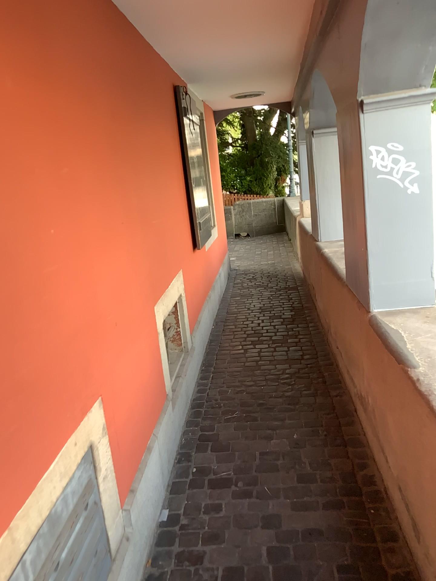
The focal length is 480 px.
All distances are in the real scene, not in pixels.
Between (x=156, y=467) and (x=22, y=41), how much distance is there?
1.72 m

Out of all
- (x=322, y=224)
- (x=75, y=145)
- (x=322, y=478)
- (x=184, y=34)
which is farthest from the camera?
(x=322, y=224)

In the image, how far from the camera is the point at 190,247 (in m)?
3.85

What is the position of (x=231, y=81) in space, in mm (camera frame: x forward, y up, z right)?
(4340, 1857, 114)

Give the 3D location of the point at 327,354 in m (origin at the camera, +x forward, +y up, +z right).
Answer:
(3.61, -0.49, 0.81)

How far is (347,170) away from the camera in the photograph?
7.29ft

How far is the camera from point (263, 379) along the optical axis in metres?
3.33

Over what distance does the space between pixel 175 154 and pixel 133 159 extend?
112 cm

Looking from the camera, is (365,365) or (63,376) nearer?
(63,376)

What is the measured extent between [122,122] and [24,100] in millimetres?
980

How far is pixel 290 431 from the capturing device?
2.65m

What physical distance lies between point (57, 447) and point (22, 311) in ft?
1.27

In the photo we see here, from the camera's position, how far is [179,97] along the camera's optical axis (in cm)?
369

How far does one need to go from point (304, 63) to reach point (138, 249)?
2478mm

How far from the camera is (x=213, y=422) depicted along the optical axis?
111 inches

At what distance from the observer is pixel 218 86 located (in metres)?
4.56

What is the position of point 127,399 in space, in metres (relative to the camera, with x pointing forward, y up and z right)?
(1.90, -0.43, -0.36)

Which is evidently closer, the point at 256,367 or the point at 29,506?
the point at 29,506

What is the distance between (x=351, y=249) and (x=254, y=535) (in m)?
1.34

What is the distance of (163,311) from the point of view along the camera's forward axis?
2.74 m

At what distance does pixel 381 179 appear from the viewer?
2.08m

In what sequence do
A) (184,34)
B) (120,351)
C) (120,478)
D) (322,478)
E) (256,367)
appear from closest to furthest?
(120,478) → (120,351) → (322,478) → (184,34) → (256,367)
